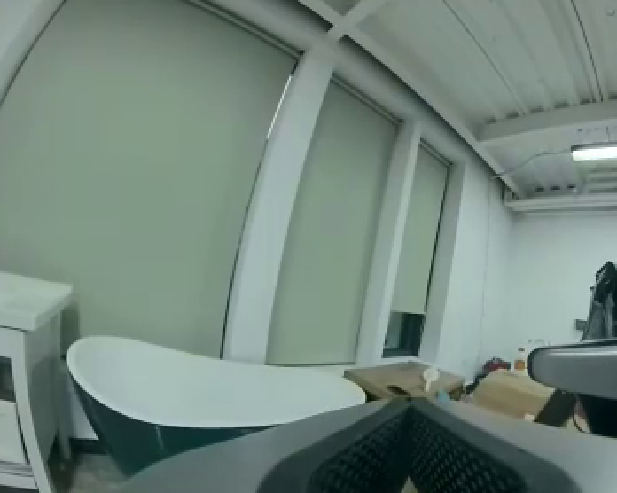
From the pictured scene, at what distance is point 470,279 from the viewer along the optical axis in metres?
2.46

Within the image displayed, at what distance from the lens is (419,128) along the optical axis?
207.3cm

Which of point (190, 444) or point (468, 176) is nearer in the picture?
point (190, 444)

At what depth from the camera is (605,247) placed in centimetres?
188.5

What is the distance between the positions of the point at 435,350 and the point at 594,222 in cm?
263.1

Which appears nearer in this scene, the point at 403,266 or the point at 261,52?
the point at 261,52

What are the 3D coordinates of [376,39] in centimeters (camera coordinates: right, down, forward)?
(36.5, -143.7, 158.8)

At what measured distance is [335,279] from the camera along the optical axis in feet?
6.34

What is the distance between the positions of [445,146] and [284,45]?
1.67 metres

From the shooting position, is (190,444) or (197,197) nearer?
(190,444)

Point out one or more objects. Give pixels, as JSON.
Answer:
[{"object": "tub", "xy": [190, 392]}]

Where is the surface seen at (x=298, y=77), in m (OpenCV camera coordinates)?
(-0.118, -1.080, 1.641)

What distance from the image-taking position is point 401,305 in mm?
2283

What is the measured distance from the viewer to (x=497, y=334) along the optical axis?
9.176 feet

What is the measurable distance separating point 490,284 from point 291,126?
2754 millimetres

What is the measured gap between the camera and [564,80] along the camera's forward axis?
4.069ft

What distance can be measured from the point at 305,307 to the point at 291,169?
89.4cm

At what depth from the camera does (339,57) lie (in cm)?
170.2
